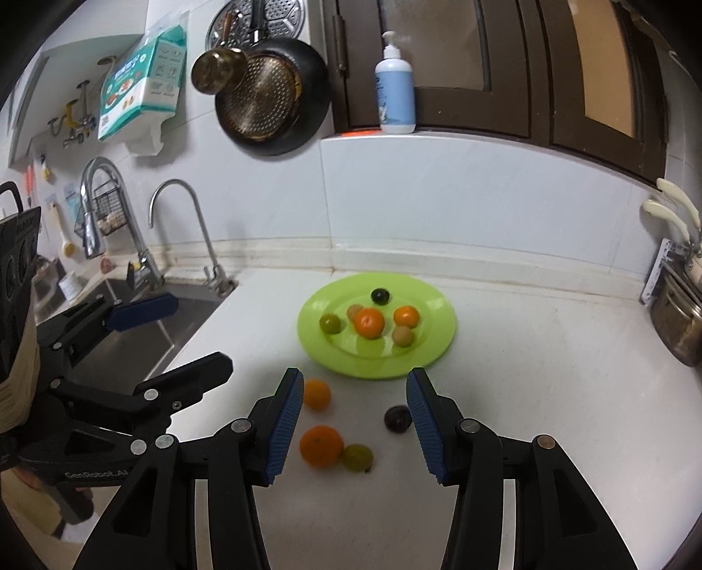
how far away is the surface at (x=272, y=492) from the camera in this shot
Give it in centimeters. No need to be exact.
About 20 centimetres from the camera.

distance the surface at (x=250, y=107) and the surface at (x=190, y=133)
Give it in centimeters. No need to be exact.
That's roughly 20 centimetres.

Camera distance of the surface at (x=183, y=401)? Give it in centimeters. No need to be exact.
The depth is 10 centimetres.

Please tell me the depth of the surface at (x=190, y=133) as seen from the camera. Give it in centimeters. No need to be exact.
Its depth is about 41 centimetres.

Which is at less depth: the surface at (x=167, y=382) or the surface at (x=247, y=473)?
the surface at (x=247, y=473)

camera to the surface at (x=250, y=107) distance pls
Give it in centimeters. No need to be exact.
Its depth is about 33 centimetres.

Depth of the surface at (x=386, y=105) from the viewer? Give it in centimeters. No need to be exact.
It's about 34 centimetres away.

